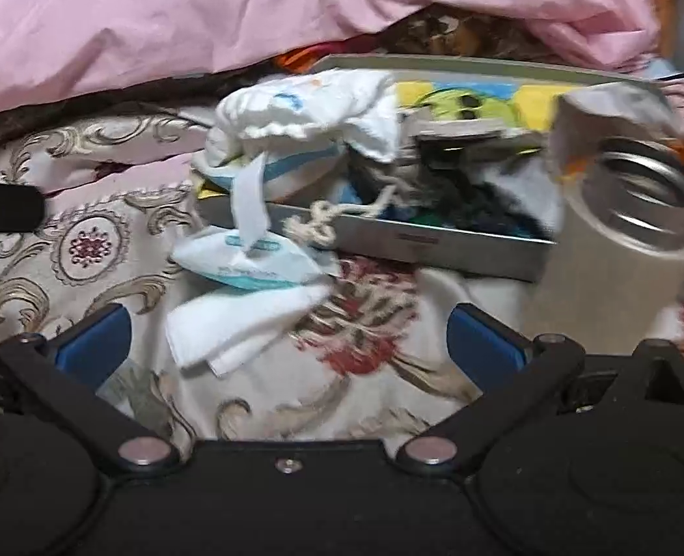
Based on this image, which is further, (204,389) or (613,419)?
(204,389)

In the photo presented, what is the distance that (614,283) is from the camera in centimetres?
16.9

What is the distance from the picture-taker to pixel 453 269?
0.959ft

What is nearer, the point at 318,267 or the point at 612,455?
the point at 612,455

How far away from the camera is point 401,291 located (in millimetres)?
296

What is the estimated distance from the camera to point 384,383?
250 millimetres

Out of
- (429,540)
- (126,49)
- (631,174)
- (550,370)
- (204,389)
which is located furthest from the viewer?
(126,49)

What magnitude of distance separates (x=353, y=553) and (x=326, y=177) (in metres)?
0.278

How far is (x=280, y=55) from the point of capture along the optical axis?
18.17 inches

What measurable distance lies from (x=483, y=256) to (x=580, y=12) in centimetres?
39.0

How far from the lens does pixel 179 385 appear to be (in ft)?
0.863

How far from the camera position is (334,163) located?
305 mm

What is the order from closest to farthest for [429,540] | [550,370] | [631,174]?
[429,540], [550,370], [631,174]

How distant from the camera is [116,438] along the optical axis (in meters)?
0.059

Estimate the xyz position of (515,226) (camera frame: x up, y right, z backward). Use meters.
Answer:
(0.028, 0.106, -0.277)

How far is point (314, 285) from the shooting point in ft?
0.942

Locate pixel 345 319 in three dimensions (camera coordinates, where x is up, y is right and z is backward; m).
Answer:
(-0.025, 0.002, -0.284)

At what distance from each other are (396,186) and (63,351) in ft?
0.806

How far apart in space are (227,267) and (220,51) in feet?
0.907

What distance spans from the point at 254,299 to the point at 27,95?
0.346 meters

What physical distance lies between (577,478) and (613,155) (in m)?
0.172

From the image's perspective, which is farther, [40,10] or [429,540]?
[40,10]

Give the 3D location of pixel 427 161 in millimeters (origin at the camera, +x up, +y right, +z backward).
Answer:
(73, 55, -296)
